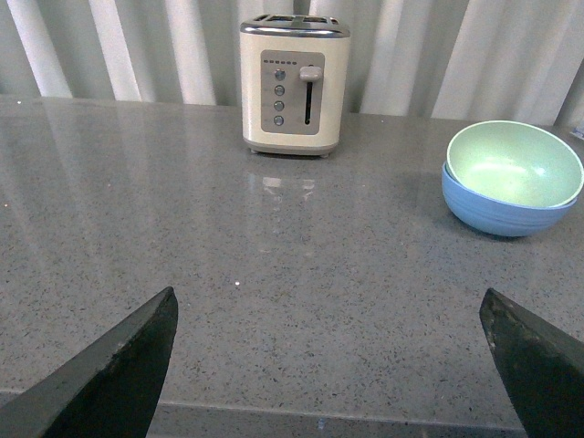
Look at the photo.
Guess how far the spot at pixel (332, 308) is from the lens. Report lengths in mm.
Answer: 301
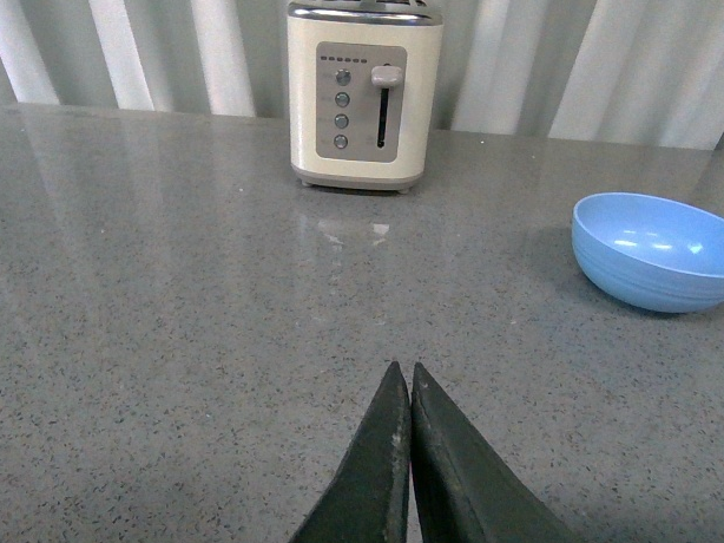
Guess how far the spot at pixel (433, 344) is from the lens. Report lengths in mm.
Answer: 325
